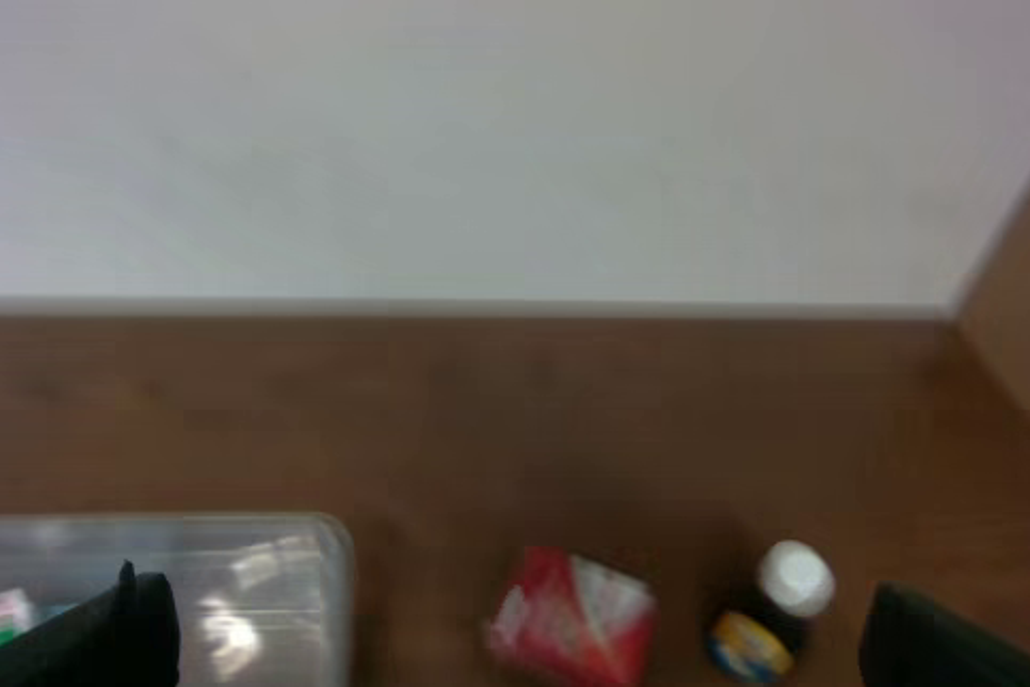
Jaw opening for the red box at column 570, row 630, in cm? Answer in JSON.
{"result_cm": 9.2}
